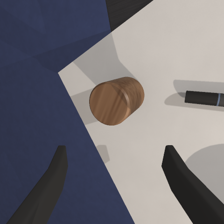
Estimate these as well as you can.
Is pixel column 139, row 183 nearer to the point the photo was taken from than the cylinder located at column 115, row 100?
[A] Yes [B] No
B
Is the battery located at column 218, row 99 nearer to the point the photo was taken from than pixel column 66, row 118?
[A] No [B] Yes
B
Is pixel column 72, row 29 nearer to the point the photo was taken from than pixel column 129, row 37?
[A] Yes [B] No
B
